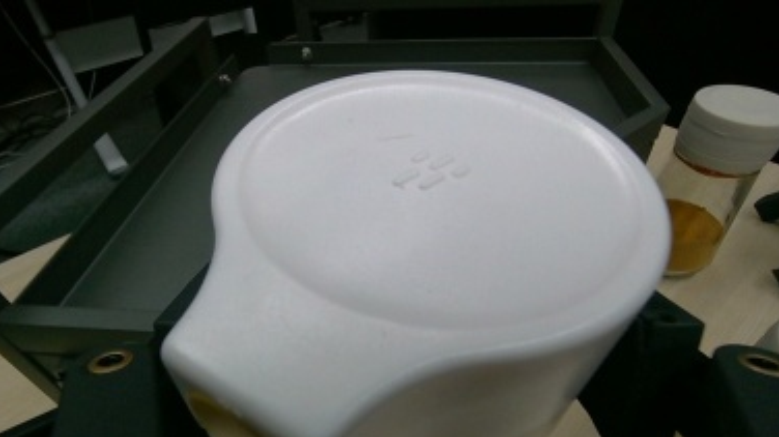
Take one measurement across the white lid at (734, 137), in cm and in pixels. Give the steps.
True span: about 5.6 cm
Endpoints: (723, 170), (751, 88)
Apparent span = sqrt((751 - 723)^2 + (170 - 88)^2) = 87 px
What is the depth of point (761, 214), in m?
0.386
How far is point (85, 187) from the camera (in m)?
1.912
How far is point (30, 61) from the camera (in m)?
2.269
